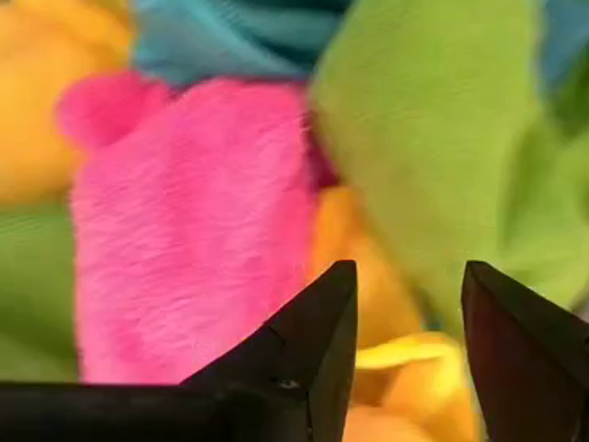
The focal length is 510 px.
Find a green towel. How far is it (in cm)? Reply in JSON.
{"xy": [504, 178], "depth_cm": 16.9}
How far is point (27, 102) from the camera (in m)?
0.202
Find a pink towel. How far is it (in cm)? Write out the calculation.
Position in the image: (193, 194)
Opposite edges: (76, 234), (312, 214)
Span in the image = sqrt((312 - 76)**2 + (234 - 214)**2) = 237 px
Physical span ~ 8.1 cm
Depth = focal length * physical span / span in the image = 510 * 8.1 / 237 = 17.4 cm
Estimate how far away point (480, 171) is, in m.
0.165
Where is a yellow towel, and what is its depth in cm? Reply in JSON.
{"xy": [38, 35], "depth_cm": 20.2}
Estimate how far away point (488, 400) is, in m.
0.086
